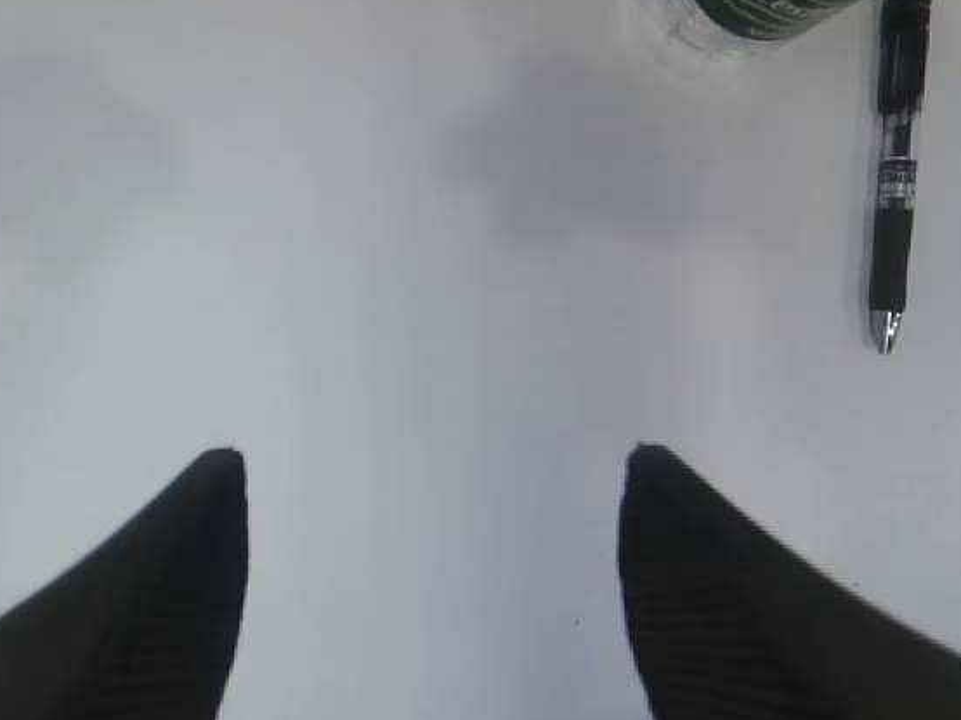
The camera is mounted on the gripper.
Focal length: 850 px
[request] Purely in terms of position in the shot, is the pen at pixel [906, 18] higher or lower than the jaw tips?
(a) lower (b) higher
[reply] b
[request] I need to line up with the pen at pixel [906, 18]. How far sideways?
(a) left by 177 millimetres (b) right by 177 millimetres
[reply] b
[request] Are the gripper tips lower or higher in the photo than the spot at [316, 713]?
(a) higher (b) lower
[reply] a
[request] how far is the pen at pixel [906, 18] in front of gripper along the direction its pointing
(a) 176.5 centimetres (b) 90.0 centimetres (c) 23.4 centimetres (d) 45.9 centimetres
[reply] c
